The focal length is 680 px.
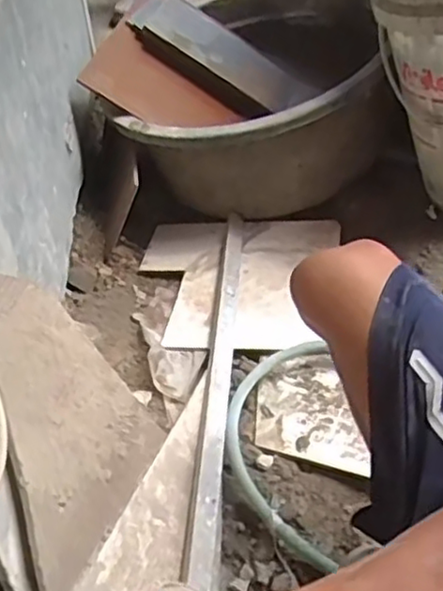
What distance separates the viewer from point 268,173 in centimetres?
101.2

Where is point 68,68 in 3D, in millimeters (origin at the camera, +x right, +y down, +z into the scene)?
(-238, -352, 1048)

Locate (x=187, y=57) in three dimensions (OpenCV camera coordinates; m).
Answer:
(-0.058, -0.401, 1.143)

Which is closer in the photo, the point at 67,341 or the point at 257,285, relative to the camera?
the point at 67,341

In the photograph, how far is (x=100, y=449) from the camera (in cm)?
67.4

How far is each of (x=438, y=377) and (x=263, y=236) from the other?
612mm

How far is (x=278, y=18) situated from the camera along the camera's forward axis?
1295 millimetres

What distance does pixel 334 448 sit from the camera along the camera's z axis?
30.96 inches

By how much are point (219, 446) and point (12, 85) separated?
473 mm

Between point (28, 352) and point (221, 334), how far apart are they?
346 mm

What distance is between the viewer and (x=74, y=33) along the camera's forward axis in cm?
110.2

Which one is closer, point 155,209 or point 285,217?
point 285,217

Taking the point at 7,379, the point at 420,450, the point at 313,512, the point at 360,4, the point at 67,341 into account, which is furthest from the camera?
the point at 360,4

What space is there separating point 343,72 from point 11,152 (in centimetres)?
78.4

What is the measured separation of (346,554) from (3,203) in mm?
520

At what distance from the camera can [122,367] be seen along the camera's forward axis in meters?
0.907

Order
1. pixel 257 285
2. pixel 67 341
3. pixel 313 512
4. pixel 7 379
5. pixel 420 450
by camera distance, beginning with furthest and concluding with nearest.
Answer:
1. pixel 257 285
2. pixel 313 512
3. pixel 67 341
4. pixel 7 379
5. pixel 420 450

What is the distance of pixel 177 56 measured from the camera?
3.747 ft

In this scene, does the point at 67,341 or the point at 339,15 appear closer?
the point at 67,341

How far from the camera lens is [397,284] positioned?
545 millimetres

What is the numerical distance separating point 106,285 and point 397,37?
546 millimetres

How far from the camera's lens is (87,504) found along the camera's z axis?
0.643 meters

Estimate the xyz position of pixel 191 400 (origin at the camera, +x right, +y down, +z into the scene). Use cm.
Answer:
(-3.6, 12.9, 82.9)
